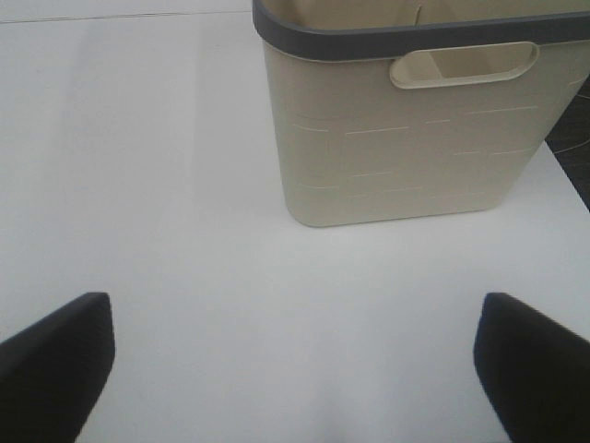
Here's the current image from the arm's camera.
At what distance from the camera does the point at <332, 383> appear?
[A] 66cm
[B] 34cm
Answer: B
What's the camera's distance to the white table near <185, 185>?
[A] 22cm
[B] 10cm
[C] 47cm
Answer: C
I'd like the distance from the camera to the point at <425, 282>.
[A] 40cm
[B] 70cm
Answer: A
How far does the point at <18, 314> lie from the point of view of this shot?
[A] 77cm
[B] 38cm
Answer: B
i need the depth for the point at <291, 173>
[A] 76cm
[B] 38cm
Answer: B
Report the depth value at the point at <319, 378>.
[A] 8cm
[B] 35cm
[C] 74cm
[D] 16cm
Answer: B
